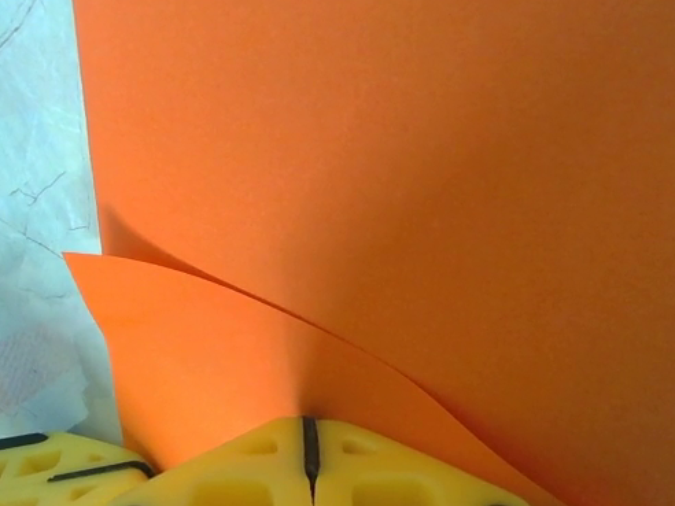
So how far away from us is point (x=250, y=88) in this picture? Round it. Answer: The photo places point (x=250, y=88) at a depth of 7 cm.
What's the z-distance of point (x=196, y=176) from the camera? Round it. Answer: The camera is separated from point (x=196, y=176) by 8 cm.
Need depth of point (x=491, y=268) from the camera. Round it. Answer: The distance from the camera to point (x=491, y=268) is 6 cm.
Judging from the image, how far is point (x=250, y=88) from point (x=537, y=455)? Round it. Answer: Taking depth into account, point (x=250, y=88) and point (x=537, y=455) are 6 cm apart.
Please verify whether the lens is less than 3.7 cm from point (x=537, y=455). Reply YES or NO. Answer: NO.
Checking: how far is point (x=269, y=163) from my camera right now? Round it. Answer: The distance from the camera to point (x=269, y=163) is 8 cm.
